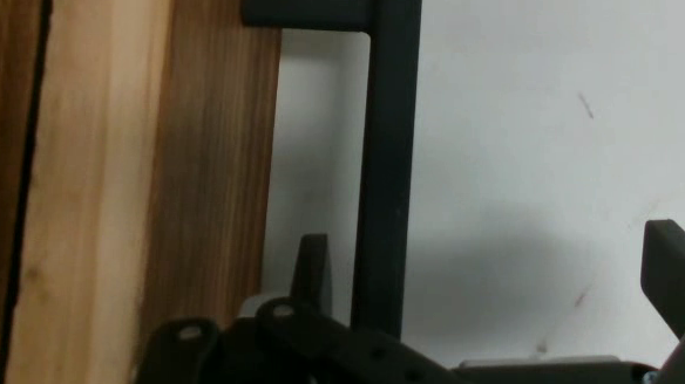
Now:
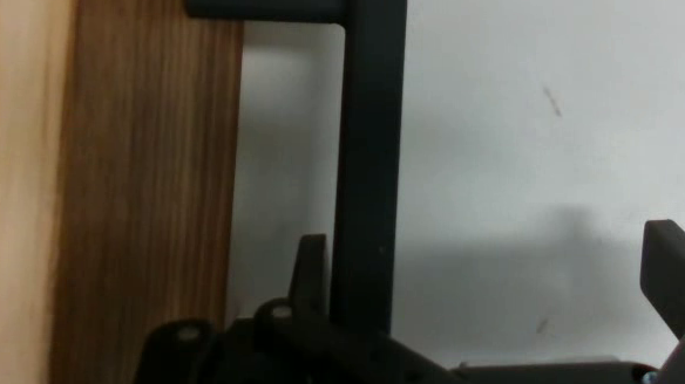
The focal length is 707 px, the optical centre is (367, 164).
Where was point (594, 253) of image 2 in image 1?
[615, 244]
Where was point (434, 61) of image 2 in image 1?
[475, 72]
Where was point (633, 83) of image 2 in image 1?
[652, 95]
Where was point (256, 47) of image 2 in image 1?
[316, 57]
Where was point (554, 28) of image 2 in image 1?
[581, 46]
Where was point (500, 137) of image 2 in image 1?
[532, 140]
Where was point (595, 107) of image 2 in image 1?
[617, 115]
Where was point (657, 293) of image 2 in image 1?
on the gripper
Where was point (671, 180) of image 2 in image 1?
out of view
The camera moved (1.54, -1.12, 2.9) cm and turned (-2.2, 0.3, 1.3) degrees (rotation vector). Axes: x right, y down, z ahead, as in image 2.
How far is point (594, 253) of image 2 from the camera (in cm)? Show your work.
In image 1: (615, 244)
Lens distortion: small
Without the rotation = (615, 244) rotated by (2.2, -0.3, -1.3) degrees = (611, 211)
Parallax in y = 211 − 253 = -42 px
Pixels from centre = 211 − 164 = 47 px
Depth = (focal length × move down − pixels from centre × move ahead) / parallax = (707 × (-1.12) − 47 × 2.9) / (-42) = (-791.84 − 136.3) / (-42) = -928.14 / (-42) = 22.1 cm
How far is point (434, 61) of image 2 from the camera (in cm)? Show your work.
In image 1: (475, 72)
Lens distortion: small
Without the rotation = (475, 72) rotated by (2.2, -0.3, -1.3) degrees = (469, 42)
Parallax in x = 469 − 434 = 35 px
Pixels from centre = 469 − 367 = 102 px
Depth = (focal length × move right − pixels from centre × move ahead) / parallax = (707 × 1.54 − 102 × 2.9) / 35 = (1088.78 − 295.8) / 35 = 792.98 / 35 = 22.7 cm
